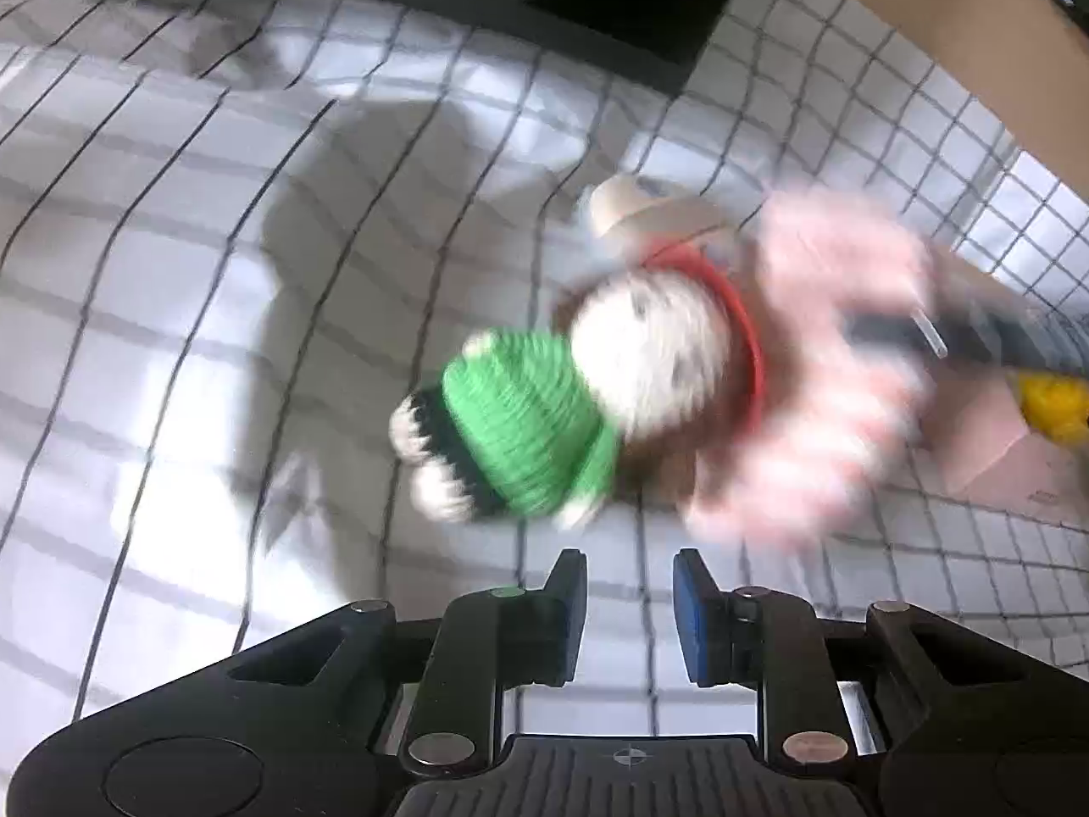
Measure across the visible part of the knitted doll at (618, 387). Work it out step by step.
True span ≈ 12.7 cm
Edges: (411, 483), (749, 327)
Span in the image = √((749 − 411)² + (483 − 327)²) = 372 px
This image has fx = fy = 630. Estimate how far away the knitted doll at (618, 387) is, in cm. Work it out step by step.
Depth = focal length × true span / span in the image = 630 × 12.7 / 372 = 21.5 cm
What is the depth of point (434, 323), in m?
0.255
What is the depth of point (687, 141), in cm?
38.4
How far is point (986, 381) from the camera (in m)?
0.340
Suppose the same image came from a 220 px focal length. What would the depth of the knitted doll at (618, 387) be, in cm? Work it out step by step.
Depth = focal length × true span / span in the image = 220 × 12.7 / 372 = 7.5 cm
